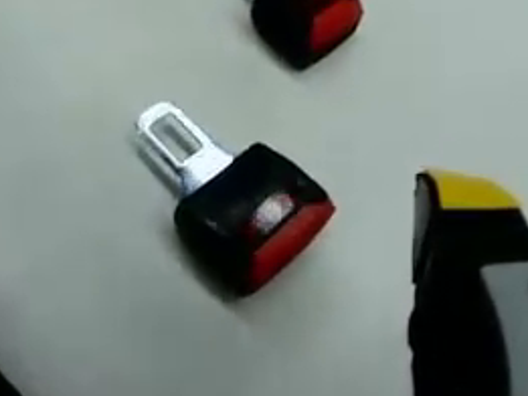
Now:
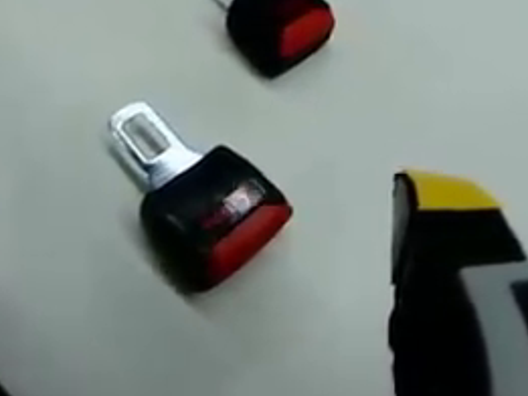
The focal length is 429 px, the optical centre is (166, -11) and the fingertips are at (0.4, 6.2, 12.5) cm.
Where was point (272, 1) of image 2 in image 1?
out of view
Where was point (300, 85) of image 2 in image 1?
[330, 77]
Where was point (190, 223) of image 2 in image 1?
[231, 227]
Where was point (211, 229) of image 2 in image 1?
[254, 232]
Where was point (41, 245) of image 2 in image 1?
[67, 255]
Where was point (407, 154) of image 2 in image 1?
[433, 150]
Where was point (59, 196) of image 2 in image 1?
[85, 204]
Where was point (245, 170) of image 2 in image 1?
[286, 168]
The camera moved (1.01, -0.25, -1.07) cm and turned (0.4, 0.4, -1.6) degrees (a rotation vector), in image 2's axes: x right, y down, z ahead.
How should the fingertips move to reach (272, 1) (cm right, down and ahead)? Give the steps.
Match in image 1: out of view, so can't triangulate
Depth by eye ≈ 22.6 cm
Right of the camera = (x - centre x) * depth / focal length = (272 - 166) * 22.6 / 429 = 5.6 cm
Down from the camera = (y - centre y) * depth / focal length = (1 - (-11)) * 22.6 / 429 = 0.6 cm
From the fingertips = (right, down, depth) - fingertips = (5.6, 0.6, 22.6) - (0.4, 6.2, 12.5) = (5.2, -5.6, 10.1) cm
If I closed now, would that point be between the fingertips? no
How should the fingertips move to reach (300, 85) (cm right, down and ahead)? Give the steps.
Match in image 1: (330, 77)
Lens distortion: too large to triangulate
Depth by eye ≈ 22.1 cm
Right of the camera ≈ 7.3 cm
Down from the camera ≈ 5.2 cm
From the fingertips = (right, down, depth) - fingertips = (7.3, 5.2, 22.1) - (0.4, 6.2, 12.5) = (6.9, -1.0, 9.6) cm
If I closed now, would that point be between the fingertips? no
